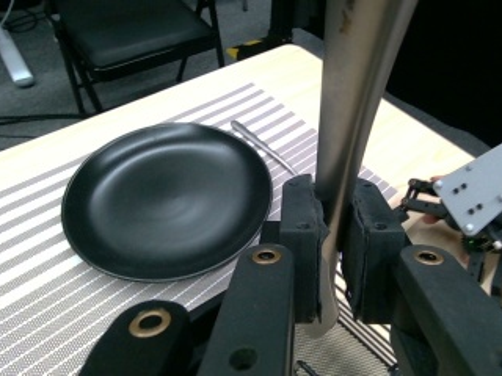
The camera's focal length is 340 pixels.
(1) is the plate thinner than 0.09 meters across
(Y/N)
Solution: N
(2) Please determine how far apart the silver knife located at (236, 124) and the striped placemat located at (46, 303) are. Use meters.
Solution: ~0.288 meters
